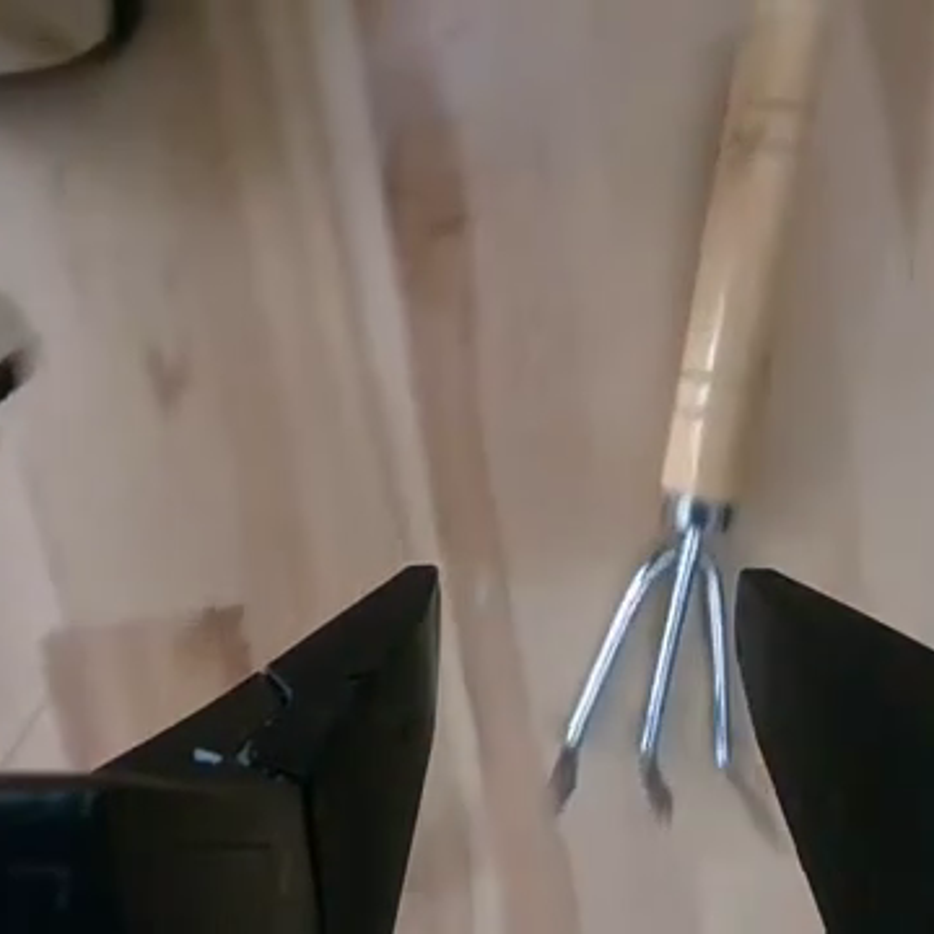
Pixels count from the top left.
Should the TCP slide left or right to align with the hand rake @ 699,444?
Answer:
right
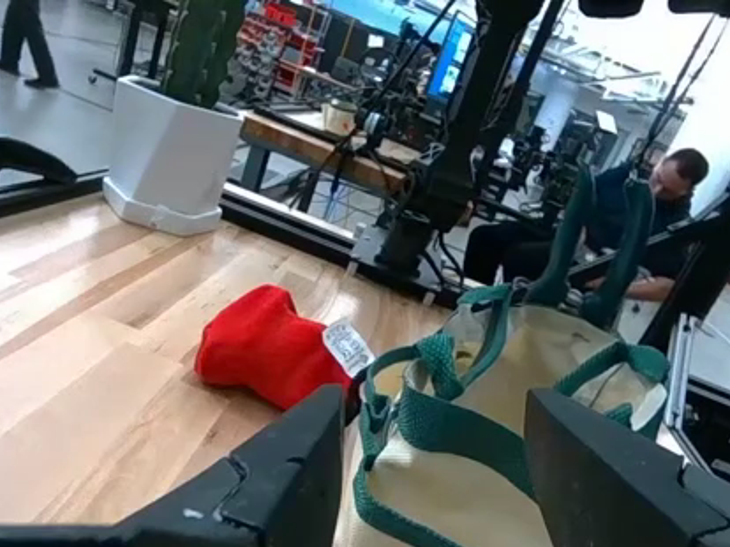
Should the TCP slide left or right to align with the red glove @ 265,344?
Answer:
left
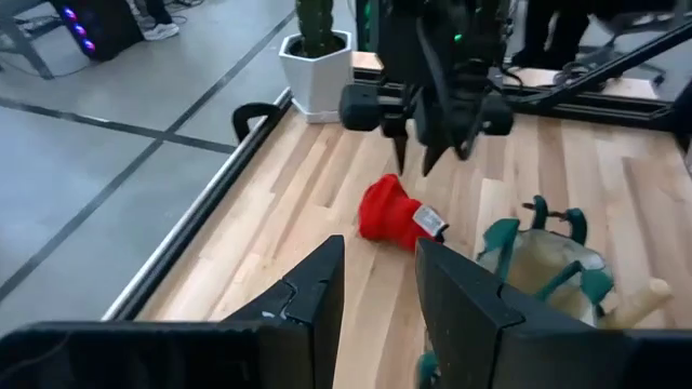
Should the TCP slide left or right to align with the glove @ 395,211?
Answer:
right
